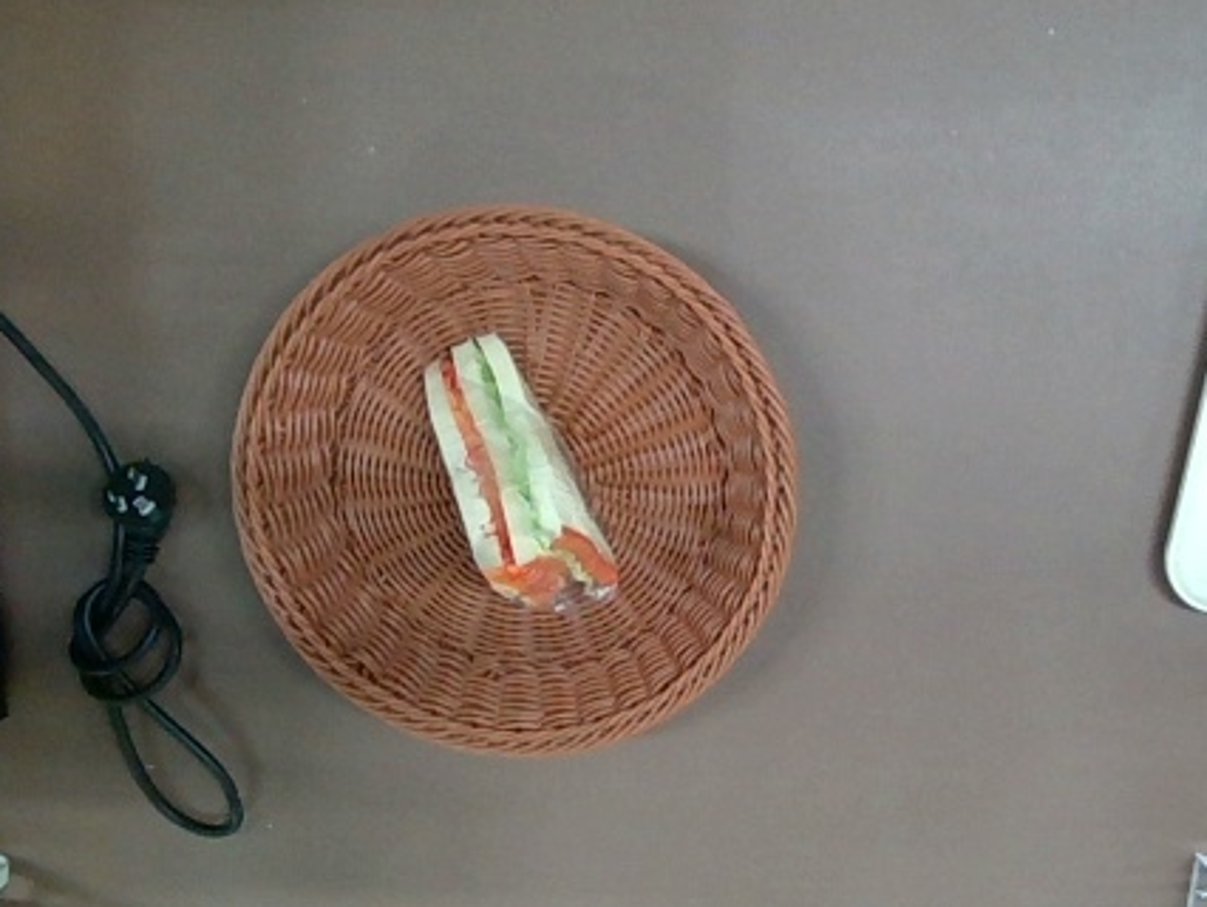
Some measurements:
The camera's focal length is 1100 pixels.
To fit around the round reddish-brown basket at pixel (x=641, y=364), the fingers should spread 0.29 metres.
